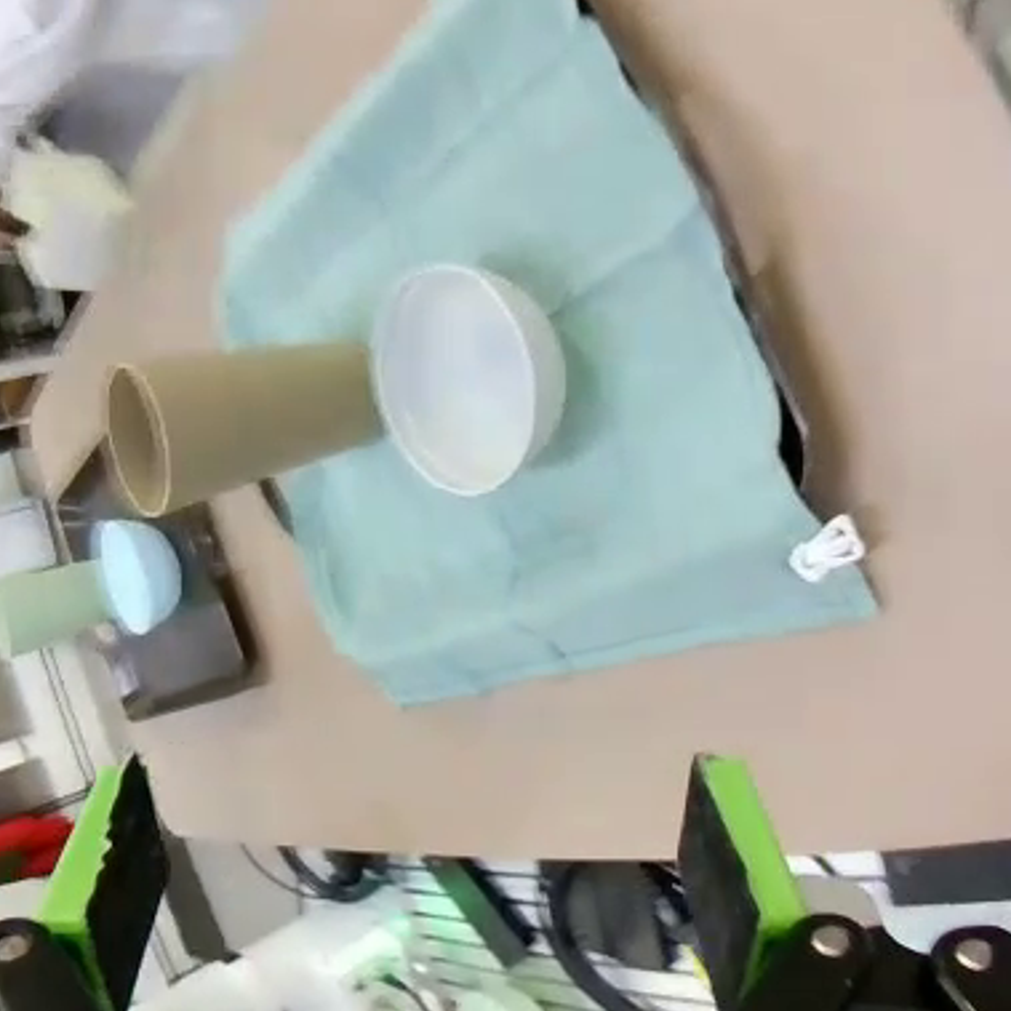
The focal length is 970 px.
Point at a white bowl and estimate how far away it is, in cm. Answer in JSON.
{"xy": [468, 366], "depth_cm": 50.2}
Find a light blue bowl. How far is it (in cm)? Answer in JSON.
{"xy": [137, 561], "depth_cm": 85.7}
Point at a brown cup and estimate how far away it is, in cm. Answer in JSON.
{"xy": [201, 428], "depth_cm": 49.5}
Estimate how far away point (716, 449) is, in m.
0.402
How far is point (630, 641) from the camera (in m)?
0.495
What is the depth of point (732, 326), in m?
0.386
